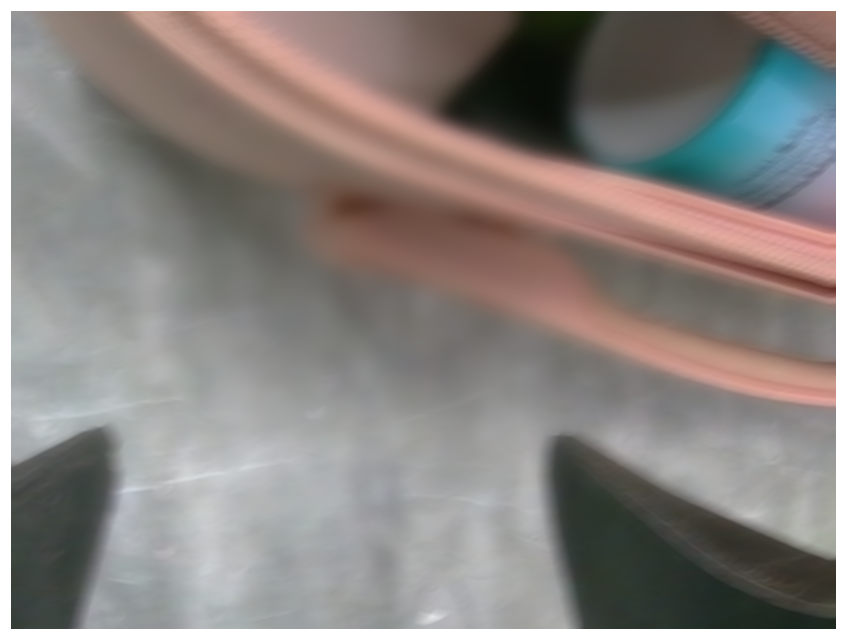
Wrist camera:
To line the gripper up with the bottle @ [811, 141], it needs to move 0.083 m to the right.
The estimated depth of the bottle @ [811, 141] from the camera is 0.125 m.
